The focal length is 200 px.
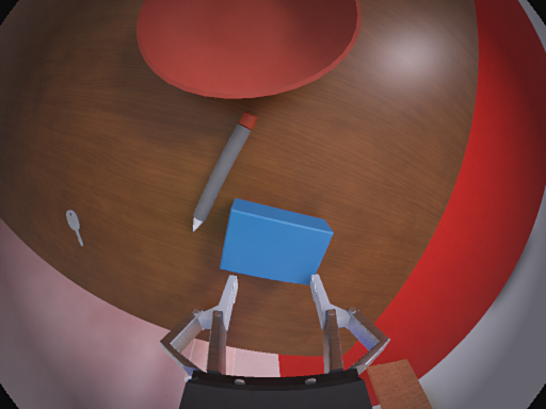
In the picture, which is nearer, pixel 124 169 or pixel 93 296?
pixel 124 169

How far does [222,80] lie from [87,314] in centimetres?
71.7

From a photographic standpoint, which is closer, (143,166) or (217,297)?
(143,166)

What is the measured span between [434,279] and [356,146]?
5.831 feet

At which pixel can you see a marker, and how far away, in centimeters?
(223, 167), 14.3 centimeters

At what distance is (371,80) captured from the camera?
13.5 cm

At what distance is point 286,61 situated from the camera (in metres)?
0.12

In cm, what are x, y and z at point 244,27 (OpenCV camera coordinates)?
(-2.2, -13.8, 11.4)

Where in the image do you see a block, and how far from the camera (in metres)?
(274, 243), 0.146 metres

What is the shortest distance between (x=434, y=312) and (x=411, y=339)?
422mm

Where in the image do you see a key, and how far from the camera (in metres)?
(75, 224), 0.158 metres

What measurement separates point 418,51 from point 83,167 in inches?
14.12

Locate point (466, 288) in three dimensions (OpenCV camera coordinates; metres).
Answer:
(2.123, 0.918, 1.362)

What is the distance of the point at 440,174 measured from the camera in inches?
6.49

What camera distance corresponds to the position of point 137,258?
17.8 cm

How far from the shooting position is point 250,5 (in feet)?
0.35

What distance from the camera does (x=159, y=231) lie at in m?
0.17

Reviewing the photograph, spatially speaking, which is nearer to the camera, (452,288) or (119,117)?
(119,117)

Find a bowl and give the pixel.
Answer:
(245, 43)

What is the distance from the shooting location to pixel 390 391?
4.131 feet

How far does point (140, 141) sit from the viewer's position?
0.14 metres
